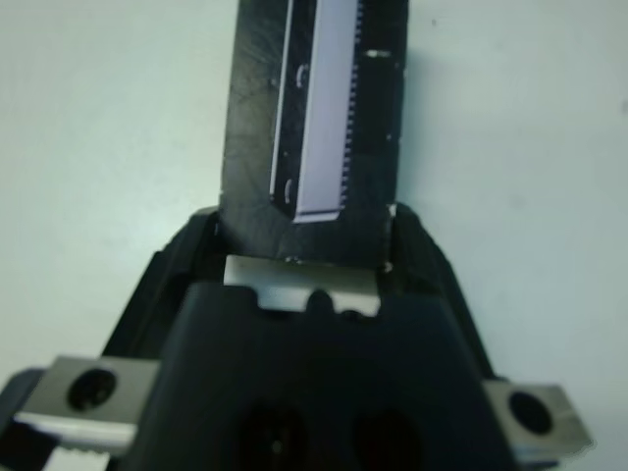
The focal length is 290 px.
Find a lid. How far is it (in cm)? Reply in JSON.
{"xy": [311, 117], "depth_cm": 9.4}
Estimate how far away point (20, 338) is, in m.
0.111
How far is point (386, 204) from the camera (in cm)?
9.2
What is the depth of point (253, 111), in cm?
9.6
